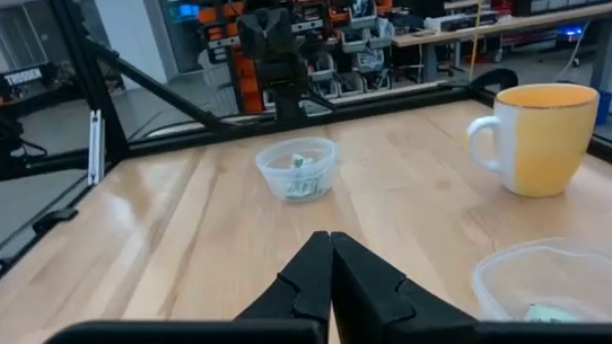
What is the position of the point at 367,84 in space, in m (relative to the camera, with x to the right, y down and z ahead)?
(0.398, -0.571, 2.439)

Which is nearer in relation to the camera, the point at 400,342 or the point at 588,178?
the point at 400,342

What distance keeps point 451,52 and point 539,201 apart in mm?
3520

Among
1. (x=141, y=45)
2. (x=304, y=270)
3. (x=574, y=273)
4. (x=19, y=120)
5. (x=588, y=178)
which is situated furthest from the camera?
(x=141, y=45)

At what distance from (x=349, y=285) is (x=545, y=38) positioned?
15.068 ft

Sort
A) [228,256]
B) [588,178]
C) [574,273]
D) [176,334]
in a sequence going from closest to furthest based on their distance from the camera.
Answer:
[176,334], [574,273], [228,256], [588,178]

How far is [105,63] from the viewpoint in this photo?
682mm

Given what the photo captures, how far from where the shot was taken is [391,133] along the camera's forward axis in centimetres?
63.8

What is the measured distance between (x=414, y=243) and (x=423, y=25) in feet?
8.114

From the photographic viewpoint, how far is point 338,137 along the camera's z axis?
667mm

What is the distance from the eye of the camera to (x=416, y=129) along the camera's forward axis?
0.642 meters

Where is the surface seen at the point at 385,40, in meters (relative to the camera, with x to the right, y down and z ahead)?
(0.471, -0.784, 2.237)

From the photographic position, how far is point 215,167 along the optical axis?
24.33 inches

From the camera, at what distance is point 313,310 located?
6.1cm

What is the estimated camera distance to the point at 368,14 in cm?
221.6

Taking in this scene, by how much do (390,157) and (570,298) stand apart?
1.000ft

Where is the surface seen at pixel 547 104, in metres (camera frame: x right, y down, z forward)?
(0.257, -0.072, 0.404)

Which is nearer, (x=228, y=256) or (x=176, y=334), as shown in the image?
(x=176, y=334)

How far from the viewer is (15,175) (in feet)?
2.415

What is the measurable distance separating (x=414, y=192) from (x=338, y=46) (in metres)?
2.071

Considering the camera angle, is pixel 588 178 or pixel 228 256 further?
pixel 588 178

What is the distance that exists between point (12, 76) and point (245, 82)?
6.534 feet

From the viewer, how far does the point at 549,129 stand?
1.157 feet
